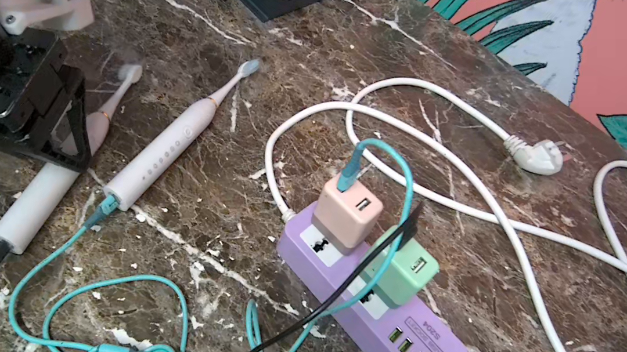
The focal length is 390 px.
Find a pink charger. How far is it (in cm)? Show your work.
Pixel: (348, 213)
Opposite edges: (321, 191), (369, 233)
Apparent span = √((369 − 321)² + (233 − 191)²) = 64 px
Real span ≈ 4.3 cm
Depth = focal length × real span / apparent span = 390 × 4.3 / 64 = 26.2 cm
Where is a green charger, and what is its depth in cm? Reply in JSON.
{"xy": [404, 273], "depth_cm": 25.3}
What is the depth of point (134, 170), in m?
0.32
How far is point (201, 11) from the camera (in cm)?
47.0
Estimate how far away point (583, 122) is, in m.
0.48
